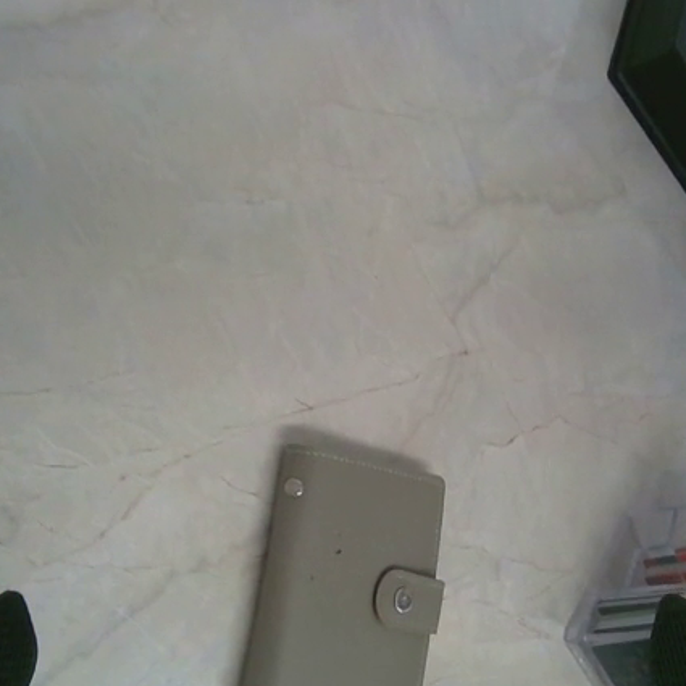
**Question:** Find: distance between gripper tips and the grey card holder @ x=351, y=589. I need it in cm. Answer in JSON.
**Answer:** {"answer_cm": 14.8}

